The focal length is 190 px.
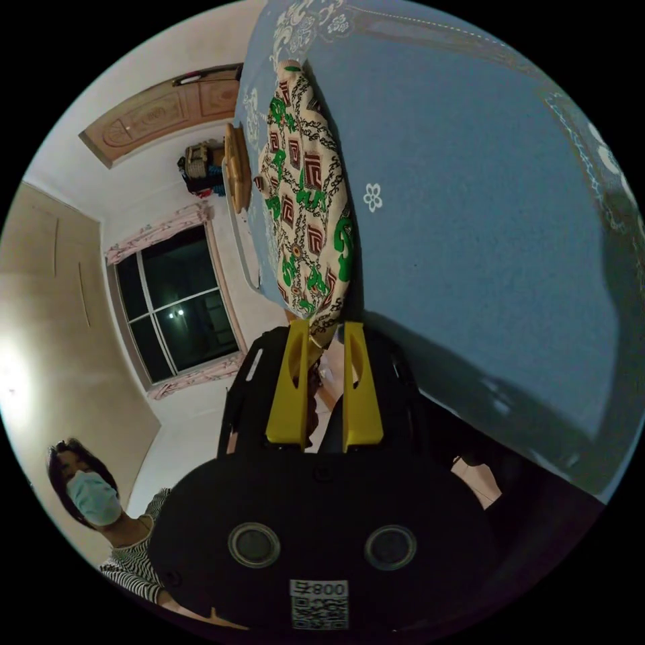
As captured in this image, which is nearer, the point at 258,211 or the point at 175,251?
the point at 258,211

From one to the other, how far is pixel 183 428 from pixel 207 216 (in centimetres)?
473.5

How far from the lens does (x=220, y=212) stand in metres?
3.26

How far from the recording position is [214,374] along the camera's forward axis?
3734 millimetres

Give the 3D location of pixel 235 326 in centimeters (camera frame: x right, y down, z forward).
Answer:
(-203.7, -3.9, 401.6)

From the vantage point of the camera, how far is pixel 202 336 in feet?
12.72

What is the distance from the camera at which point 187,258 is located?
336.4 centimetres

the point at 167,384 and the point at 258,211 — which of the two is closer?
the point at 258,211

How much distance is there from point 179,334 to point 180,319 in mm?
350

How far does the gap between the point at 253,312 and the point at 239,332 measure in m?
0.57

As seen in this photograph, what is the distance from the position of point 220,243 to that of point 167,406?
3985 millimetres

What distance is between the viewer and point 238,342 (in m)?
4.15

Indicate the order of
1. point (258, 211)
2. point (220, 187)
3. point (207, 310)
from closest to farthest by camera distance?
point (258, 211) → point (220, 187) → point (207, 310)

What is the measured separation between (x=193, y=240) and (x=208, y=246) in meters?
0.41

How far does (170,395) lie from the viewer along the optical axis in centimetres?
334.0

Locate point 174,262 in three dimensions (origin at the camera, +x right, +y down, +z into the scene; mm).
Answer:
(-3336, -1459, 3246)

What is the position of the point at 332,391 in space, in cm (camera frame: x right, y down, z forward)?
(15.0, 130.3, 379.4)

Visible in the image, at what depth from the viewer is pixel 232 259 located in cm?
362.9

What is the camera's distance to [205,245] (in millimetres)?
3467

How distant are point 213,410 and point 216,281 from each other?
9.955 ft

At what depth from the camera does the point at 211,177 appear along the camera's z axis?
8.021ft

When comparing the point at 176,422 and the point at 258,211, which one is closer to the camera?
the point at 258,211

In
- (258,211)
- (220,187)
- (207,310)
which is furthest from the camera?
(207,310)
